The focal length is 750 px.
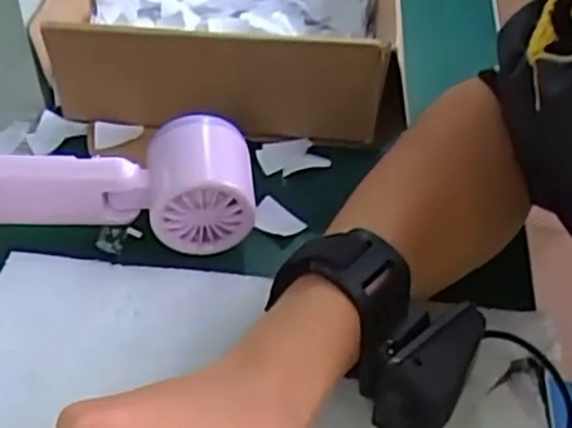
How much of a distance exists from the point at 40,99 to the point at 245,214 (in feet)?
0.558

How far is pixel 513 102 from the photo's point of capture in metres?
0.369

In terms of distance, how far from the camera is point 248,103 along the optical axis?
46.1 cm

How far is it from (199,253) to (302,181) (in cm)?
8.3

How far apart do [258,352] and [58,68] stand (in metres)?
0.249

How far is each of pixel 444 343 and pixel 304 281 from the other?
0.065 metres

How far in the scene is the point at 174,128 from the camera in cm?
40.0

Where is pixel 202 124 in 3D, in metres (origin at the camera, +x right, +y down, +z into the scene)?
(-0.045, -0.047, 0.404)

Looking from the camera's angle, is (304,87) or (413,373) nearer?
(413,373)

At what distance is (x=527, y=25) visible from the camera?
14.98 inches

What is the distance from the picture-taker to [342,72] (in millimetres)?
444

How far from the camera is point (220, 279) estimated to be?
1.250 ft

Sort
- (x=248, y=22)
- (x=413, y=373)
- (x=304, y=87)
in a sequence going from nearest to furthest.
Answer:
(x=413, y=373) → (x=304, y=87) → (x=248, y=22)

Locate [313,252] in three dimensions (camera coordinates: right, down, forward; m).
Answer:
(0.011, 0.016, 0.318)

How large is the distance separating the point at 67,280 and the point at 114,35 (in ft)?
0.466

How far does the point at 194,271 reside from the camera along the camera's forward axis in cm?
38.2

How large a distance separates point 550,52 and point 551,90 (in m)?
0.022

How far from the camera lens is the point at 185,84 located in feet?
1.476

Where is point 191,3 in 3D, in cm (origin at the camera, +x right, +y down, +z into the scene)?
(-6.7, -14.9, 55.2)

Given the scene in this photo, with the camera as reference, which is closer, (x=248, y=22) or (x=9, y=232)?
(x=9, y=232)

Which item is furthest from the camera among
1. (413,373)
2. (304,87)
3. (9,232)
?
(304,87)

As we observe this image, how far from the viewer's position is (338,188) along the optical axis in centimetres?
44.8

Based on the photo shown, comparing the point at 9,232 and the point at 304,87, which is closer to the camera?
the point at 9,232
